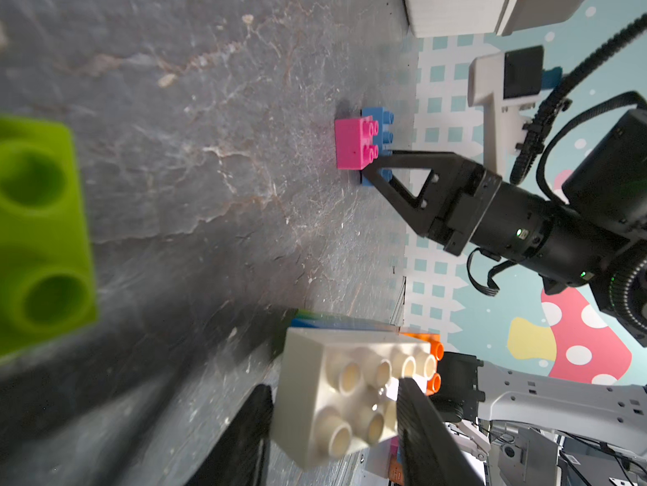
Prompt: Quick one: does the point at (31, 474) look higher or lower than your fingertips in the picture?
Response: Lower.

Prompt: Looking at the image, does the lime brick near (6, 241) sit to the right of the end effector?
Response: No.

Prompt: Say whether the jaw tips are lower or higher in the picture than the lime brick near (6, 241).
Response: Lower.

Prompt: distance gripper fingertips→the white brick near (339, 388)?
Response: 0.01 metres.

